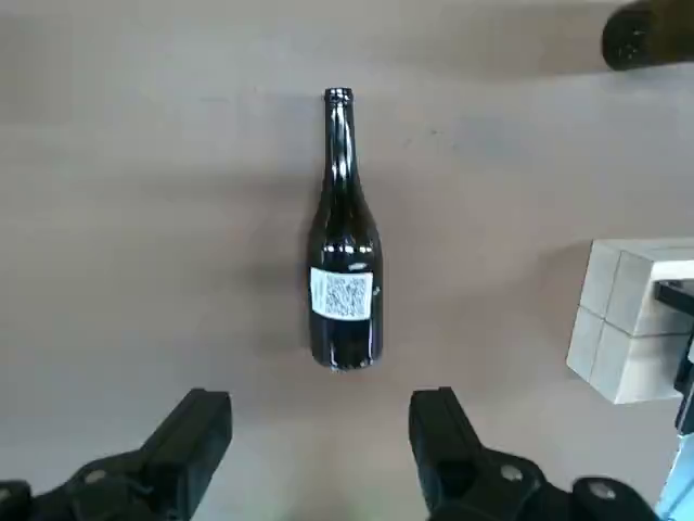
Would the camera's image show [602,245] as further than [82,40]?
Yes

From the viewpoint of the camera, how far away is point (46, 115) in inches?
15.84

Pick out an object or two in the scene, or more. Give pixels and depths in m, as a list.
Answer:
- label (344, 294): 0.433 m
- bottle (346, 262): 0.429 m

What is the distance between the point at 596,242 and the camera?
57.3 centimetres

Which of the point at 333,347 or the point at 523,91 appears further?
the point at 523,91

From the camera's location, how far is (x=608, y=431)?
0.71 m

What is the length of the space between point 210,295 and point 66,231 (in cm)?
16.2

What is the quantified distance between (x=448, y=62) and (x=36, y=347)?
0.56 metres

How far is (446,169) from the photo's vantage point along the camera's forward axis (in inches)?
19.74

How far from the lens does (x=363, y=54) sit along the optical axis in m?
0.44

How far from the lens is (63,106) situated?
1.322ft

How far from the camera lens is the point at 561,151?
0.52m

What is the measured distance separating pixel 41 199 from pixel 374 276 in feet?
1.15

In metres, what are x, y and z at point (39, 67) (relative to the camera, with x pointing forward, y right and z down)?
(0.390, -0.291, -0.184)

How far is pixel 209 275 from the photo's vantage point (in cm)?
48.4

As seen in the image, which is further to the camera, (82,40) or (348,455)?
(348,455)

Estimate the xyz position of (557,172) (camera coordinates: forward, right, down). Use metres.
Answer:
(0.532, 0.265, -0.118)

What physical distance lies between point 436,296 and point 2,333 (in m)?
0.51
